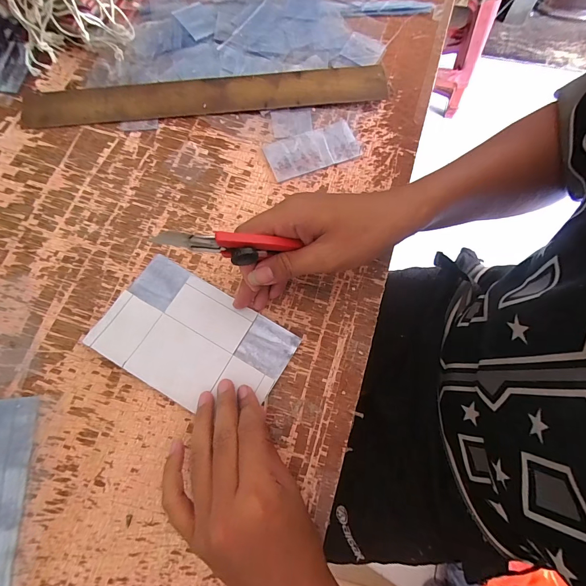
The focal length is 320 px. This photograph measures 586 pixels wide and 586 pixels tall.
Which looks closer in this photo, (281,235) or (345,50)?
(281,235)

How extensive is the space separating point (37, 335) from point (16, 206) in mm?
154

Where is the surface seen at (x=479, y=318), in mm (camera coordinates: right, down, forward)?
(207, 28, 355)

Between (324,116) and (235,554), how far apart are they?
0.427m

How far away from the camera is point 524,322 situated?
0.266 metres

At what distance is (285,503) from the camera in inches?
8.38

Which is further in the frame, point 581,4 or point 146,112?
point 581,4

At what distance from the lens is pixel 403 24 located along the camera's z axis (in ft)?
1.430

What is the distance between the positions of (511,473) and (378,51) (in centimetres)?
50.0

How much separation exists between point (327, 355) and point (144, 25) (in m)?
0.482

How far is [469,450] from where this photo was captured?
0.345 m

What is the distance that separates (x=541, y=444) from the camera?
245mm

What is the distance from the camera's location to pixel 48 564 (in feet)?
0.818

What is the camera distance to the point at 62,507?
26.1cm

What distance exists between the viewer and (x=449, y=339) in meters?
0.401

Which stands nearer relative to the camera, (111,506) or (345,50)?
(111,506)

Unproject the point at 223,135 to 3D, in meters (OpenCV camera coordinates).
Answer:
(-0.082, -0.186, 0.377)

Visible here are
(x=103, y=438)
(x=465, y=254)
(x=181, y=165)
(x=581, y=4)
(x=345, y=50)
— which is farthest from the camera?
(x=581, y=4)

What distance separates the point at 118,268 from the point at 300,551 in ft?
0.953

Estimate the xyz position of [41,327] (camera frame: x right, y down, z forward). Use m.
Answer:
(-0.241, 0.033, 0.306)

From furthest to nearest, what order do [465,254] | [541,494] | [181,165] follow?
1. [465,254]
2. [181,165]
3. [541,494]

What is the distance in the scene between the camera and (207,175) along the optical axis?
0.361 meters

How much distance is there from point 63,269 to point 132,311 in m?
0.093
